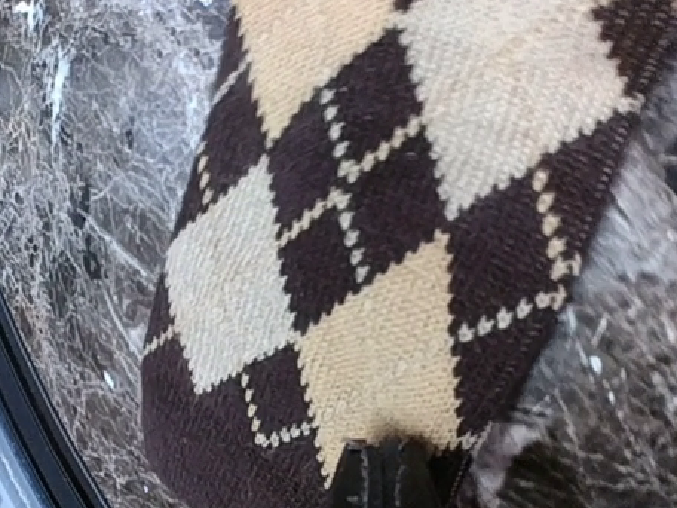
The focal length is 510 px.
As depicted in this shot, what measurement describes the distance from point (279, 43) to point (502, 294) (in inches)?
2.35

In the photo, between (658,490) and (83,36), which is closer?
(658,490)

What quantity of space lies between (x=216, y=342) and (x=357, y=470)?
0.154ft

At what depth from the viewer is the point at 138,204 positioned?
120 mm

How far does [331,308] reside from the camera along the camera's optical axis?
0.088m

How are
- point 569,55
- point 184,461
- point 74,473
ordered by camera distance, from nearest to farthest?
point 569,55, point 184,461, point 74,473

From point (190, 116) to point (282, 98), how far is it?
0.098 feet

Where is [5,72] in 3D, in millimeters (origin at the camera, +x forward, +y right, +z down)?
(160, -129, -72)

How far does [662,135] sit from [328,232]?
0.057 meters

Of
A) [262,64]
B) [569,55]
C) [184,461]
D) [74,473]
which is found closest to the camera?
[569,55]

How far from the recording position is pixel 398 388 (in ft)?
0.270

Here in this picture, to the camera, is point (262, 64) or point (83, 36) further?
point (83, 36)

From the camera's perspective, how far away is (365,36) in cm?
8.1

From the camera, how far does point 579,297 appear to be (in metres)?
0.072

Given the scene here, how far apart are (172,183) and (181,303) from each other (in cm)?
2.8

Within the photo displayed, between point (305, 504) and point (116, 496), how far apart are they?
8.5 centimetres

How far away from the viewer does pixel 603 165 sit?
2.58 inches

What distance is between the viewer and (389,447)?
0.082 meters

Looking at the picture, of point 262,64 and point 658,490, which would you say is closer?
point 658,490

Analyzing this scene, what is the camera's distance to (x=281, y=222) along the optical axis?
0.303 ft

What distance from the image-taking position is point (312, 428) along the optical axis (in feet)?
0.302

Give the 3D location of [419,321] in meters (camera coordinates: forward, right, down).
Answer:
(0.080, 0.013, 0.011)

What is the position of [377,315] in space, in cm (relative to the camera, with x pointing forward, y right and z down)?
(8.4, 0.7, 1.0)
